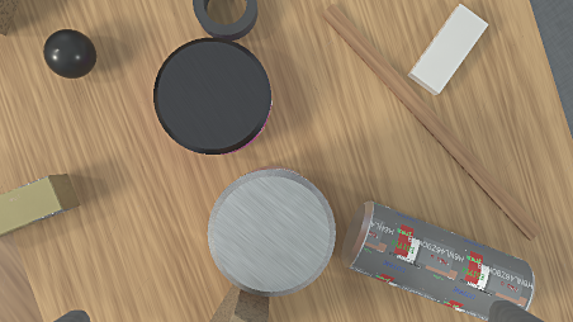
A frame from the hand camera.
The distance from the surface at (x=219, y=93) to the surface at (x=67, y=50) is 111 mm.
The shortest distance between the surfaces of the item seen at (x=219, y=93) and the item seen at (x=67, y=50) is 50 mm.
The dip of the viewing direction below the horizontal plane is 89 deg.
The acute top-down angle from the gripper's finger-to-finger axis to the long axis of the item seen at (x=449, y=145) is 48 deg.
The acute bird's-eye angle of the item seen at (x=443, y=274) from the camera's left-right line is 21 deg.
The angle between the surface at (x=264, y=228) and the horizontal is 0 deg.
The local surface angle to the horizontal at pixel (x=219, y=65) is 0 deg.
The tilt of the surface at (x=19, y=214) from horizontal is 0 deg.
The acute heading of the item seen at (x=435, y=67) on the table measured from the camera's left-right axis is 54 deg.
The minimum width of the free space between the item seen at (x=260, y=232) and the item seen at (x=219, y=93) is 18 mm.
